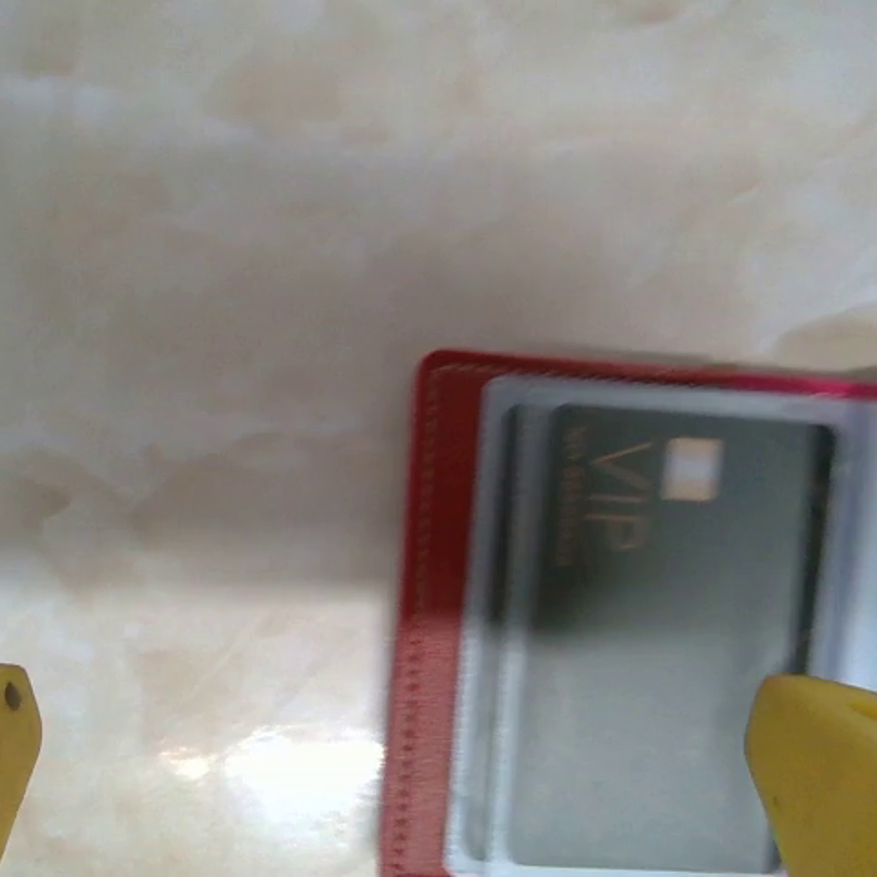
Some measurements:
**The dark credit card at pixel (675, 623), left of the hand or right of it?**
It's right for the dark credit card at pixel (675, 623).

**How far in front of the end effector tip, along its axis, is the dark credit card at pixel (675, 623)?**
39 mm along the approach axis.

